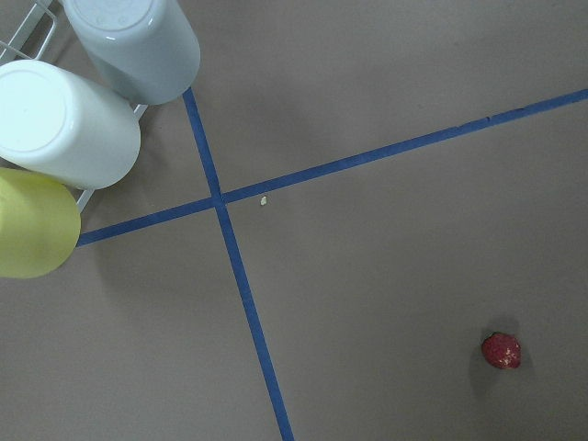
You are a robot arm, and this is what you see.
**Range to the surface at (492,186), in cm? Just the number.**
40.2

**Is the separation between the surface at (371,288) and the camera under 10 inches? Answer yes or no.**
no

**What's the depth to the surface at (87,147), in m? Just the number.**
0.254

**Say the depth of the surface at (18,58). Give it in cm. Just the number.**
38.4

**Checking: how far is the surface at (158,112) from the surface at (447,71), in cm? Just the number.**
27.5

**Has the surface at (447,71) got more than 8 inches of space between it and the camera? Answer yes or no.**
yes

